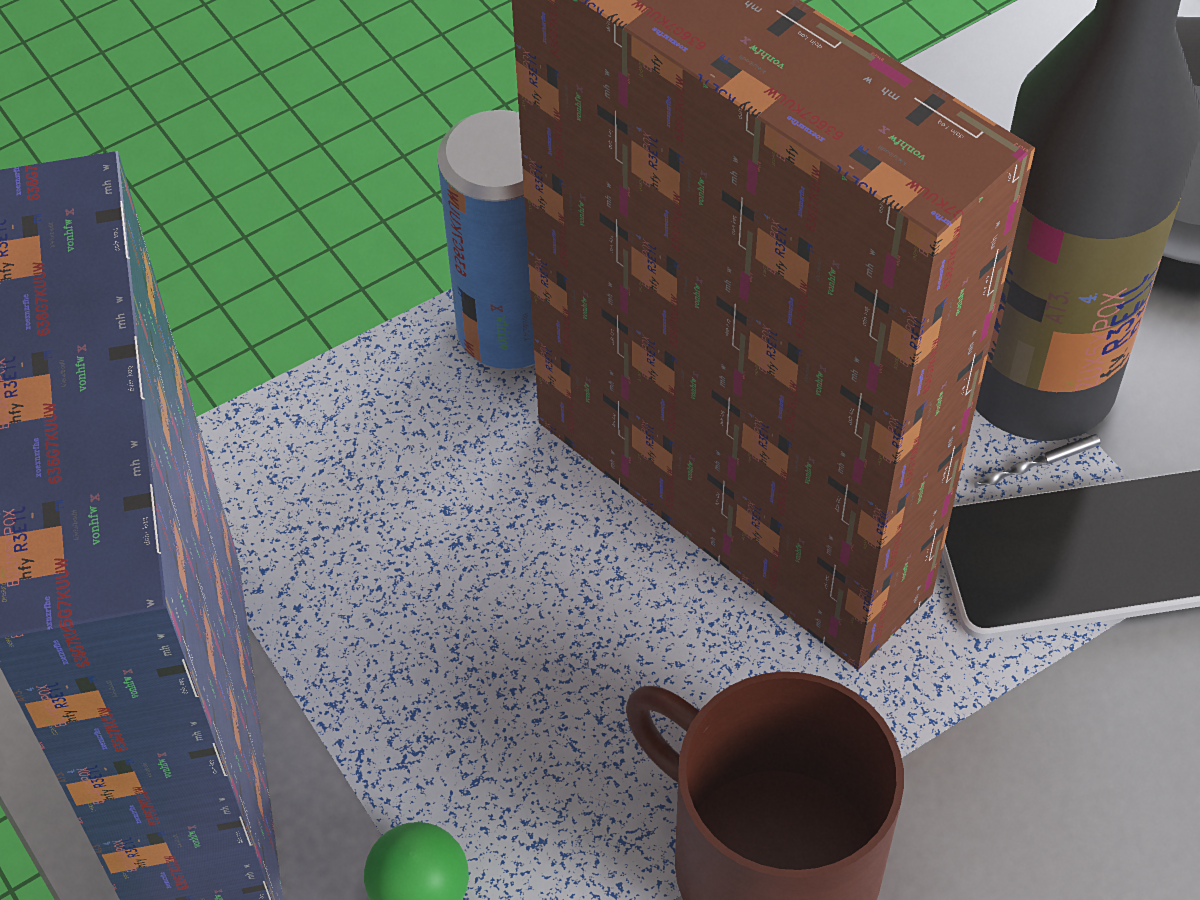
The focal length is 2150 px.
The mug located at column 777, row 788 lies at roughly 91.9 cm from the camera.
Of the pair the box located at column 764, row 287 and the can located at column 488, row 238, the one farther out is the can.
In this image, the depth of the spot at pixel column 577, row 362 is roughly 95.7 cm.
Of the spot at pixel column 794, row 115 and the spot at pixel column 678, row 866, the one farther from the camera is the spot at pixel column 678, row 866.
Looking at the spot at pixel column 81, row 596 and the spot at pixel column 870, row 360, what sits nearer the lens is the spot at pixel column 81, row 596.
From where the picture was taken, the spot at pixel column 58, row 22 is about 204.4 cm away.
